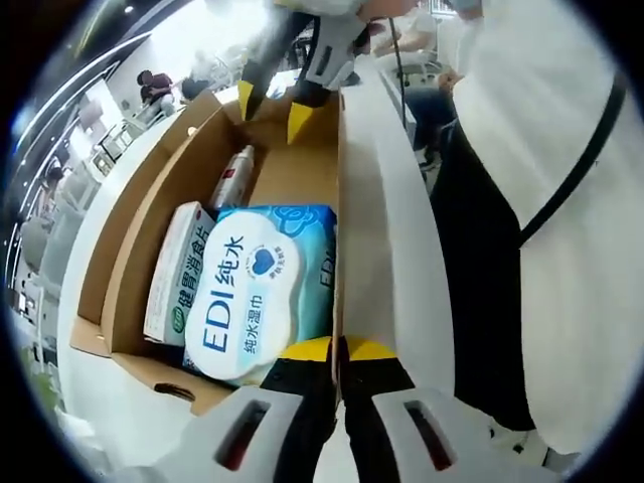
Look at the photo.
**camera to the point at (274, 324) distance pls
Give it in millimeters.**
106 millimeters

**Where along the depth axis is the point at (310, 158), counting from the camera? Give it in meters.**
0.251 meters

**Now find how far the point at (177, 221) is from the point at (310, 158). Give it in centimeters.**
17.3 centimeters

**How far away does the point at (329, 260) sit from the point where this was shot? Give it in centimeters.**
13.9 centimeters

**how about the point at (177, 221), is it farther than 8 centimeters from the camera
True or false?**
true

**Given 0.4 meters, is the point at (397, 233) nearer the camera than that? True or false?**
true

